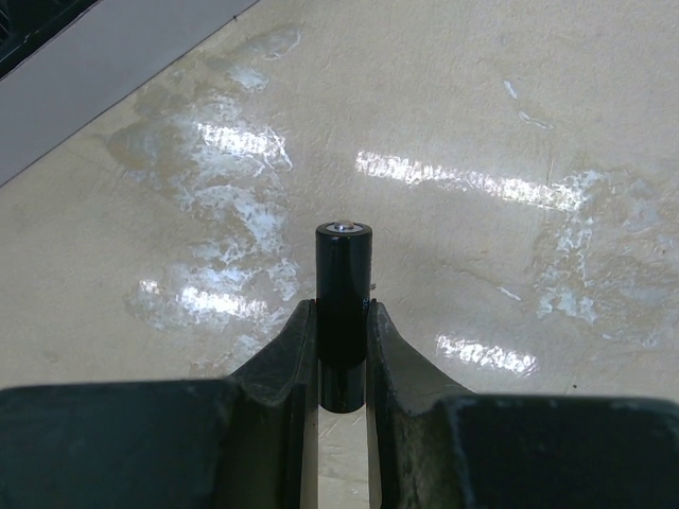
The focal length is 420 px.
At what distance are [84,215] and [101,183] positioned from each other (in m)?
0.02

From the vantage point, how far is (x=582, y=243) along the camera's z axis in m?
0.20

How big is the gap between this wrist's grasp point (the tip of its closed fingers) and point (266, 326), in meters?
0.09

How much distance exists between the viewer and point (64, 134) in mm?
216

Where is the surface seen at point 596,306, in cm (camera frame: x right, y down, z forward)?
(12.5, 2.3, 20.8)

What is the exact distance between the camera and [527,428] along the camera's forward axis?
31 millimetres

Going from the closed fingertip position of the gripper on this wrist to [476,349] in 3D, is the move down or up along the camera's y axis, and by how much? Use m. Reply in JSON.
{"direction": "down", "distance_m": 0.028}

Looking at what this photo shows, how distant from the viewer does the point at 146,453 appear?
30 millimetres

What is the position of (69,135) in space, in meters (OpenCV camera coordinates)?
(-0.146, -0.066, 0.217)

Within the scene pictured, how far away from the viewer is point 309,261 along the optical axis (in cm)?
21.6

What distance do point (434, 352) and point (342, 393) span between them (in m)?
0.09

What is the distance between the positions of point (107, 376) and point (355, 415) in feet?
0.46

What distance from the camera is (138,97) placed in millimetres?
212

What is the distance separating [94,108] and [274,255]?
0.390ft

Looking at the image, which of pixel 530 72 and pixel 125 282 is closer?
pixel 530 72

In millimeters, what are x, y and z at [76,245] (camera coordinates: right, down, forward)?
(-148, -9, 225)

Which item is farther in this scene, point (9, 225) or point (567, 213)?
point (9, 225)

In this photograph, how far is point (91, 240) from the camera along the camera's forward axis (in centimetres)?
22.4

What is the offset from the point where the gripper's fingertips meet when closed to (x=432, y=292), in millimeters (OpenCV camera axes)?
(44, -2, 64)

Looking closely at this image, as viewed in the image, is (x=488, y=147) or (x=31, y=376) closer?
(x=488, y=147)

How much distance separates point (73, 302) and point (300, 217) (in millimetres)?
137

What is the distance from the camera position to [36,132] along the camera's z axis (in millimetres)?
208

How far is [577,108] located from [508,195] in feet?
0.17

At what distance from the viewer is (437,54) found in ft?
0.65

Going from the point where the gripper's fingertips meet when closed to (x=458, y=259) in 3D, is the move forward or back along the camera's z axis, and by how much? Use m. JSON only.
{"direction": "forward", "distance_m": 0.061}

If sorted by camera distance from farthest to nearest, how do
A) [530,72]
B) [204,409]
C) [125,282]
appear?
[125,282] > [530,72] > [204,409]

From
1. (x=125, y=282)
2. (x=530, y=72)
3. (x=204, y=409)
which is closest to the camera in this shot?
(x=204, y=409)
